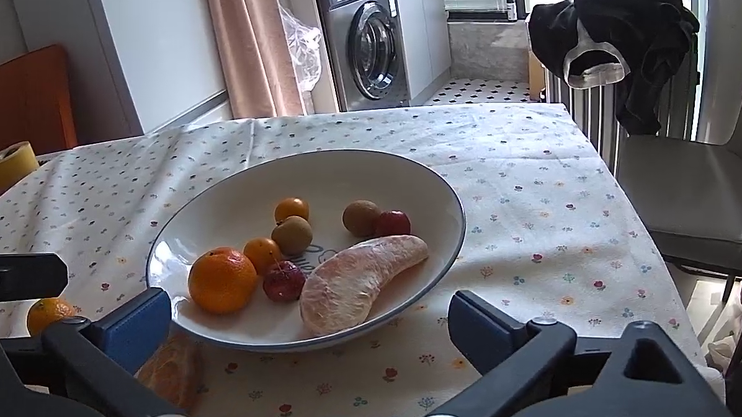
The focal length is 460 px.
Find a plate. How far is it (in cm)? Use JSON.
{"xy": [233, 210], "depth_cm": 36.2}
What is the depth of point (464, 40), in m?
2.68
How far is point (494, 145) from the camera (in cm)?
41.2
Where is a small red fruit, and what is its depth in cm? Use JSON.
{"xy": [281, 280], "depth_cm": 27.6}
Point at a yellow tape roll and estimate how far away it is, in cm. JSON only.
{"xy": [9, 166], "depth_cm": 57.9}
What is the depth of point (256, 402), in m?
0.22
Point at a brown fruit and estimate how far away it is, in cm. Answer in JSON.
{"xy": [361, 213], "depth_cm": 31.9}
